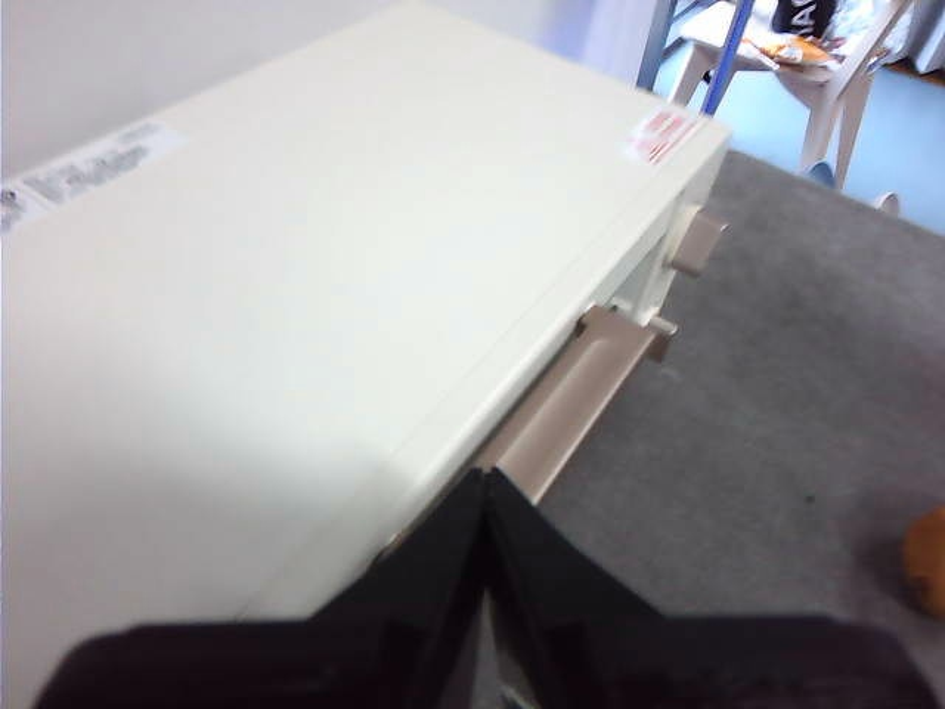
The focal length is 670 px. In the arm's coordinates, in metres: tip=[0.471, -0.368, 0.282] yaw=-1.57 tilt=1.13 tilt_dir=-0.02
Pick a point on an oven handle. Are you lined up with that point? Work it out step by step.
Oven handle: pixel (569, 406)
Going straight down, the gripper lands at: (476, 631)
Error right in the picture ≈ 0.030 m
Error up in the picture ≈ 0.079 m
Picture right, in the arm's axes = (cos(yaw), sin(yaw)) = (cos(-1.57), sin(-1.57)) = (0.001, -1.000)
Picture up, in the arm's axes = (-sin(yaw), cos(yaw)) = (1.000, 0.001)
Move = error right × picture right + error up × picture up = 0.030 × (0.001, -1.000) + 0.079 × (1.000, 0.001) = (0.079, -0.030) m
New position = tip + move = (0.471, -0.368) + (0.079, -0.030) = (0.550, -0.398) m
Length of the move = √(0.079² + (-0.030)²) = 0.085 m
Lined up (within 0.02 m)? 0.085 ≥ 0.02, so no
